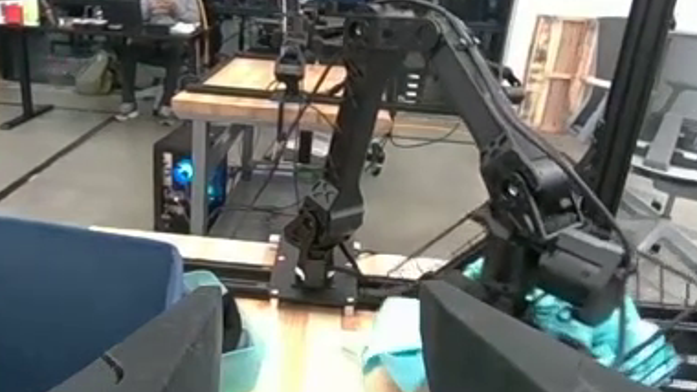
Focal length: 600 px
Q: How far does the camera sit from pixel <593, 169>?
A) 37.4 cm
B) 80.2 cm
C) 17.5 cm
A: B
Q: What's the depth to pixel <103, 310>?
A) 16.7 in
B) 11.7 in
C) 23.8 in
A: A
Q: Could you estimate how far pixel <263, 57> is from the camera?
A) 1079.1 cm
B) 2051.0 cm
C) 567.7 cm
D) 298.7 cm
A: D
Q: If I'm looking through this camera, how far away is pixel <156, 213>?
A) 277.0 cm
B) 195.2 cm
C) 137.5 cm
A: A
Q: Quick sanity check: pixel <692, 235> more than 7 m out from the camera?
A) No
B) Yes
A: A
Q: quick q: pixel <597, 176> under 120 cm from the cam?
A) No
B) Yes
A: B
